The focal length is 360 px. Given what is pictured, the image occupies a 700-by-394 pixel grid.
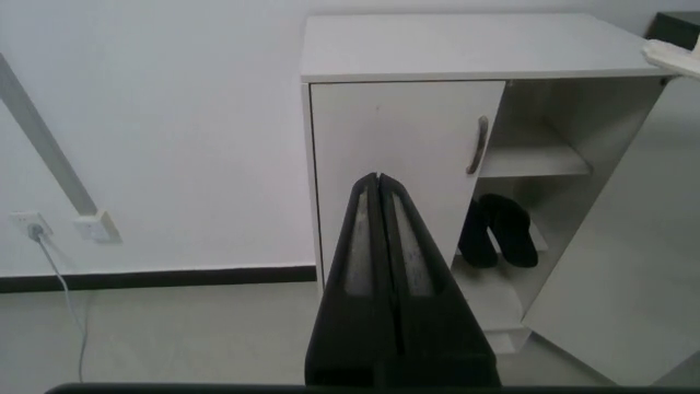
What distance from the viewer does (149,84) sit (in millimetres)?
671

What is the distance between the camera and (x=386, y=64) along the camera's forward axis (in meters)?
0.422

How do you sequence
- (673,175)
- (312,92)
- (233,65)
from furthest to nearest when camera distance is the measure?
(233,65), (673,175), (312,92)

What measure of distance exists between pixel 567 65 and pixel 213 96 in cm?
59.3

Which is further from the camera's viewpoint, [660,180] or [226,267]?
[226,267]

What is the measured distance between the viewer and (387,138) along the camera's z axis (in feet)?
1.512

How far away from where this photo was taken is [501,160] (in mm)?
626

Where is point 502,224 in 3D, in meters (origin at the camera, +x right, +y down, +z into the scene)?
(0.337, 0.054, 0.788)

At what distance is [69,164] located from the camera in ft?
2.545

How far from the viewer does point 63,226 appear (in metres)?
0.900

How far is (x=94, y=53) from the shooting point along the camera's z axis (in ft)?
2.060

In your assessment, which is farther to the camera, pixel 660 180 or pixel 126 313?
pixel 126 313

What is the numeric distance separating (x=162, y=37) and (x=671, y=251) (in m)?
0.907

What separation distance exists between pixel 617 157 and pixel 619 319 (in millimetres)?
327

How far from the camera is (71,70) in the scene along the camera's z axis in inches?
25.41

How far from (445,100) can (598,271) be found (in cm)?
47.7

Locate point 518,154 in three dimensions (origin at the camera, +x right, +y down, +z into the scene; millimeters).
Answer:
(305, -82, 642)

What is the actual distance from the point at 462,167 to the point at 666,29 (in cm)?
48.9

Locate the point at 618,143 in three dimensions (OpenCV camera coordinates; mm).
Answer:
(420, -88, 554)

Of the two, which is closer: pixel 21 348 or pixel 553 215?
pixel 553 215

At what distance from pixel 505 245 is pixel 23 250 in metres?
1.233

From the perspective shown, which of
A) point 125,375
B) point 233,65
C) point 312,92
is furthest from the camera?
point 125,375

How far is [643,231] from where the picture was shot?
0.567 m
